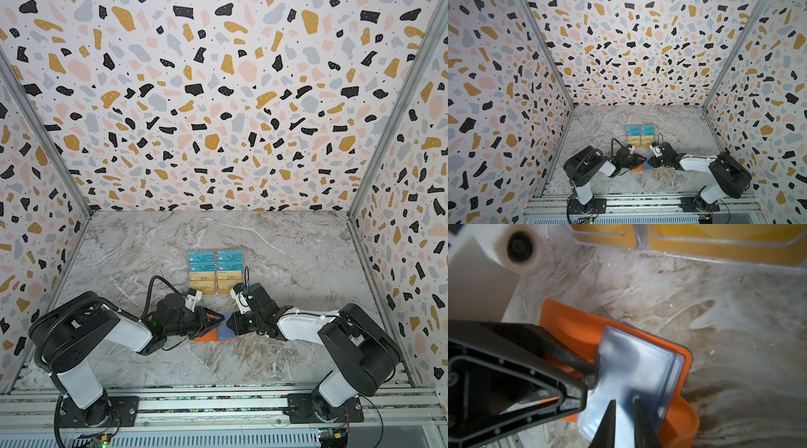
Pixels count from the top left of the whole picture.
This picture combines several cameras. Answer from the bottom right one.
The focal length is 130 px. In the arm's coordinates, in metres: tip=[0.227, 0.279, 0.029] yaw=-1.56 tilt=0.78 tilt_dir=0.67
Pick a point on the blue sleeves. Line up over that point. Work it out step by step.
Blue sleeves: pixel (638, 363)
Spot straight below the gripper: (628, 404)
Error right in the picture ≈ 0.010 m
Error up in the picture ≈ 0.030 m
Picture right, in the arm's axes = (cos(yaw), sin(yaw)) = (cos(-1.56), sin(-1.56)) = (0.011, -1.000)
Picture up, in the arm's axes = (-sin(yaw), cos(yaw)) = (1.000, 0.011)
Move = error right × picture right + error up × picture up = 0.010 × (0.011, -1.000) + 0.030 × (1.000, 0.011) = (0.030, -0.010) m
Target = tip + move = (0.227, 0.279) + (0.030, -0.010) = (0.257, 0.269) m
Length of the move = √(0.030² + (-0.010)²) = 0.032 m
Lined up to begin with (within 0.02 m)? 0.032 ≥ 0.02, so no
